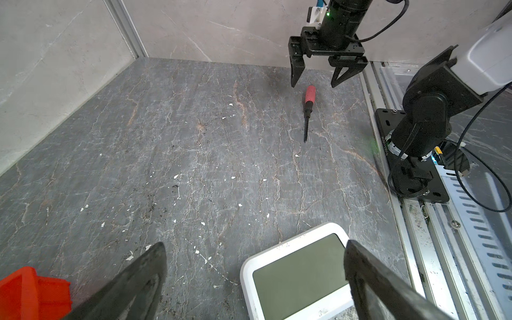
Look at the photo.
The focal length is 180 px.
Prompt: If you pull the red bin at (43,302) toward the centre of the photo, on which side of it are you, right or left?
[a] left
[b] right
Response: b

Prompt: If the goal is to get the red bin at (43,302) farther from the photo's vertical midline, should I tap its right or left side?
[a] right
[b] left
Response: a

